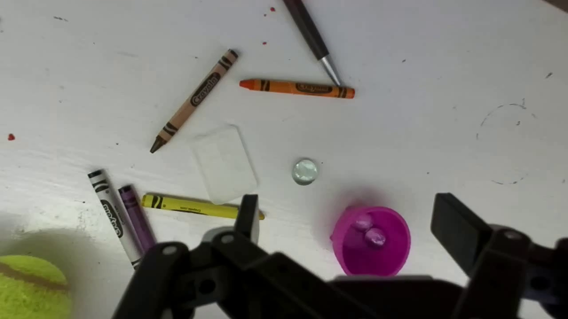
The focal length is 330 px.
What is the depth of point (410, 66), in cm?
27.3
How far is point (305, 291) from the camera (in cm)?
8.2
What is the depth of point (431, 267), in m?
0.301
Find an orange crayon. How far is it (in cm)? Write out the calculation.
Location: (284, 86)
Opposite edges: (239, 83), (355, 93)
Apparent size = sqrt((355 - 239)^2 + (93 - 83)^2) = 116 px
Physical size ≈ 9.1 cm
Distance from the camera = focal length * physical size / apparent size = 330 * 9.1 / 116 = 25.9 cm
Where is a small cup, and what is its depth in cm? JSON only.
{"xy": [371, 257], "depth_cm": 27.0}
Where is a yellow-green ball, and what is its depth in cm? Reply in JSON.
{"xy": [33, 295], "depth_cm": 18.1}
